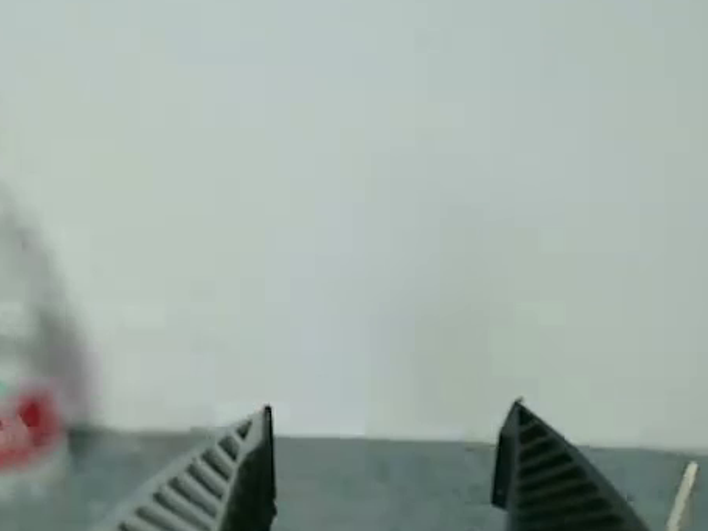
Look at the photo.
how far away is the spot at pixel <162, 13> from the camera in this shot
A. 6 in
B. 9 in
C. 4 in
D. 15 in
D. 15 in
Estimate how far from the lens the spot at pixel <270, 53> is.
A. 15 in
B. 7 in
A. 15 in
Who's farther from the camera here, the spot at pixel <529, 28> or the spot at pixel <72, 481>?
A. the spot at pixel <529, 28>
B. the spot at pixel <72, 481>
B. the spot at pixel <72, 481>
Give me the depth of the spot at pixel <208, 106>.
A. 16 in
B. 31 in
A. 16 in
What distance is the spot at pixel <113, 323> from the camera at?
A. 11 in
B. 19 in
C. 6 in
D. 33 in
B. 19 in
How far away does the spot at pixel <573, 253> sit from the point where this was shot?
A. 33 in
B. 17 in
B. 17 in
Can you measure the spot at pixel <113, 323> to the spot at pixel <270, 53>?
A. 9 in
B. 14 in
A. 9 in
